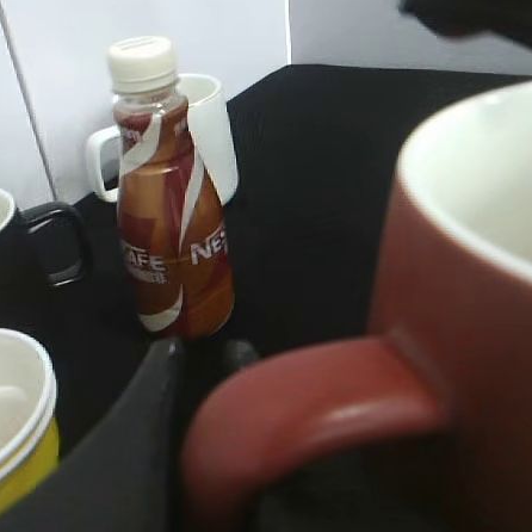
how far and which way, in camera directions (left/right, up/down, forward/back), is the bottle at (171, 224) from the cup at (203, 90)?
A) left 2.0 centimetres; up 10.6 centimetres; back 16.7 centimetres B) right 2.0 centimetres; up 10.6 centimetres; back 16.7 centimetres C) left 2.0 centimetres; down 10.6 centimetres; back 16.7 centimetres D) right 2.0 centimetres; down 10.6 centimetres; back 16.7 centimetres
C
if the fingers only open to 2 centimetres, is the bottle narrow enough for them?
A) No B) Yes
A
